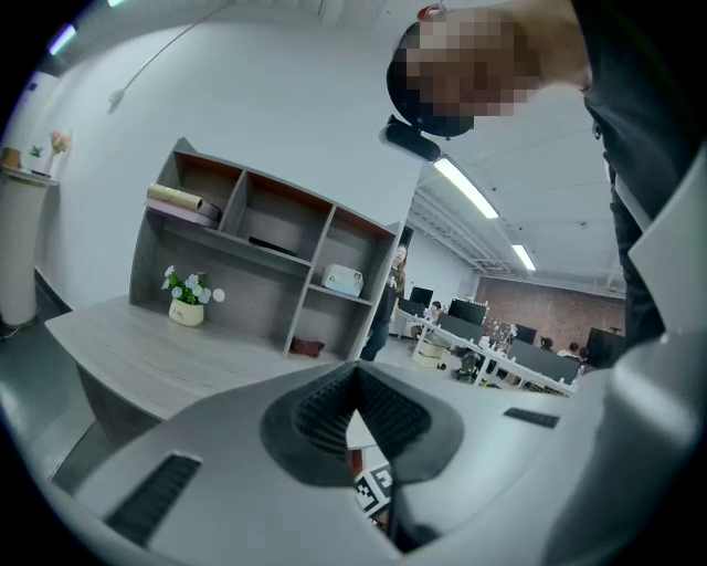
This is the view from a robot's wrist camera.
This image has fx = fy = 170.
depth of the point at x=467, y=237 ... 340cm
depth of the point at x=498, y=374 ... 275cm
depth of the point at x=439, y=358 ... 274cm
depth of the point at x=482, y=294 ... 489cm
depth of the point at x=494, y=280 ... 462cm
